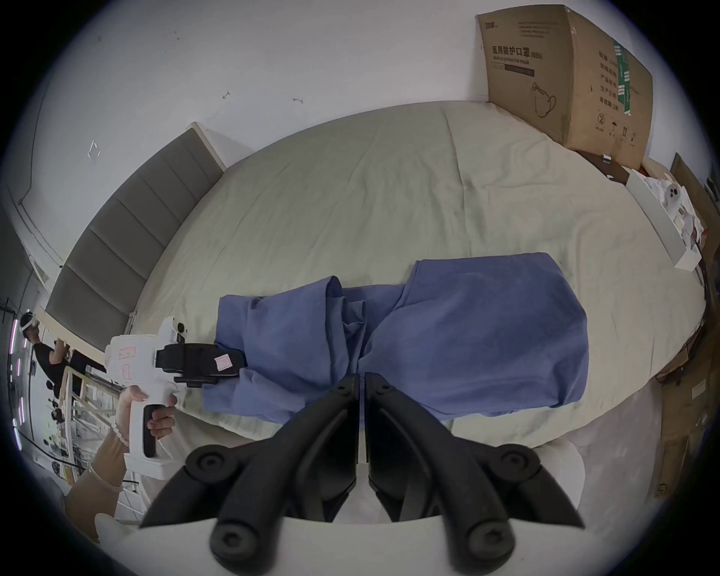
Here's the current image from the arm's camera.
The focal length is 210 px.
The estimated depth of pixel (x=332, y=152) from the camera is 20.7 in.
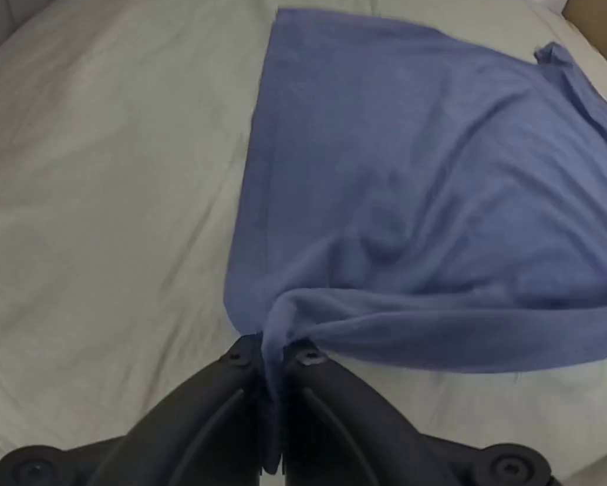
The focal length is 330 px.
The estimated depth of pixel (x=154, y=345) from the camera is 6.7 in.
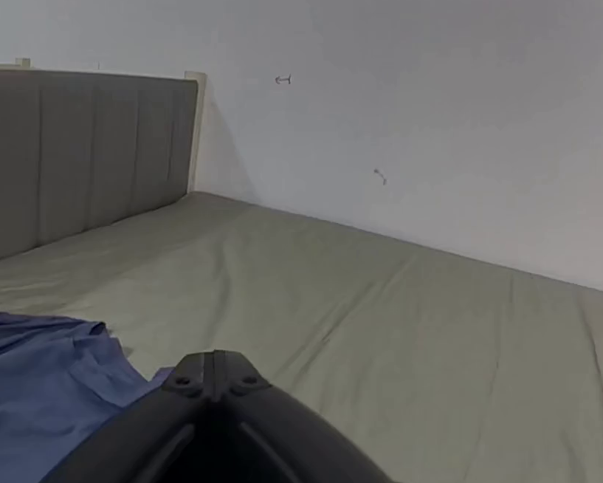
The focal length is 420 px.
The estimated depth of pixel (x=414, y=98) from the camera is 43.3 in.
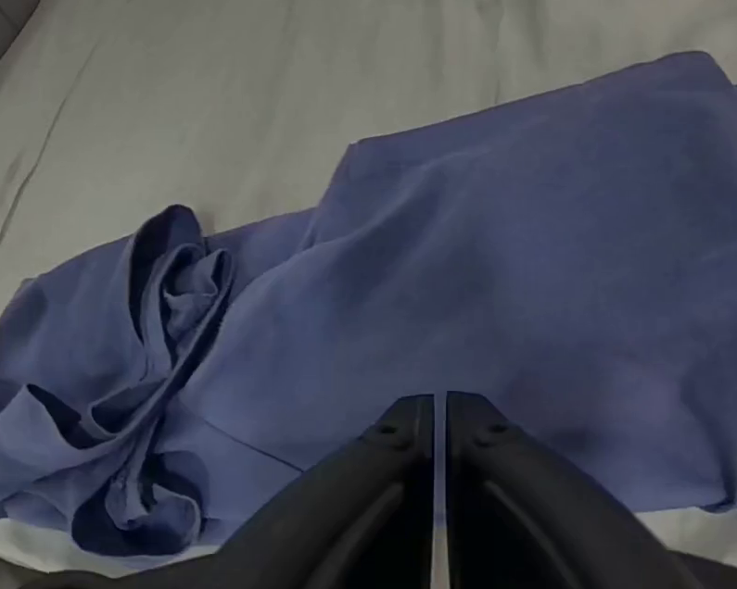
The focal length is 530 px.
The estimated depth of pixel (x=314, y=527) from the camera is 2.9 in.
